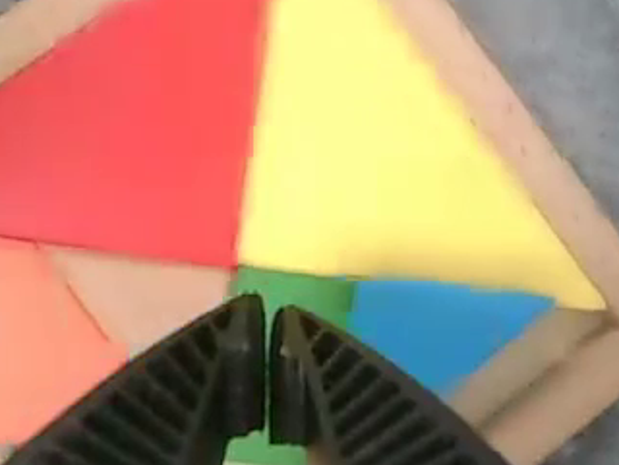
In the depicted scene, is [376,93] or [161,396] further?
[376,93]

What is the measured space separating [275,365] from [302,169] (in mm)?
47

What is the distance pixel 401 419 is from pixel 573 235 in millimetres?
74

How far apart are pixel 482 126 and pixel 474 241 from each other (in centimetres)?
2.1

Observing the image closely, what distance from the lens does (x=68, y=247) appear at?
155 mm

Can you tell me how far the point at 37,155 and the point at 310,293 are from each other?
2.13 inches

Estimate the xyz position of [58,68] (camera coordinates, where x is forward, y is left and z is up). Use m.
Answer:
(0.154, 0.044, 0.029)

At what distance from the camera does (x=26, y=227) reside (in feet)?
0.503

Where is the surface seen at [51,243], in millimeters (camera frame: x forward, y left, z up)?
(154, 45, -2)

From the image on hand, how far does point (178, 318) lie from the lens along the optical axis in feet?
0.520

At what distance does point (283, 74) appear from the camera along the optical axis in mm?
157

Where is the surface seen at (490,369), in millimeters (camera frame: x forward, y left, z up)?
(170, -35, -26)

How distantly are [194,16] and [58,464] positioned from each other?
0.287 ft

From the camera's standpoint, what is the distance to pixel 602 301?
164mm

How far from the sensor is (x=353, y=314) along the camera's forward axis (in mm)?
159

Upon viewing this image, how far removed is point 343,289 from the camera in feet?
0.524

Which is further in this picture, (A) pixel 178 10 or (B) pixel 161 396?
(A) pixel 178 10

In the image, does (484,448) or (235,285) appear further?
(235,285)

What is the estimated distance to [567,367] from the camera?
0.551ft

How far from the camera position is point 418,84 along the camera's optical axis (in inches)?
6.29
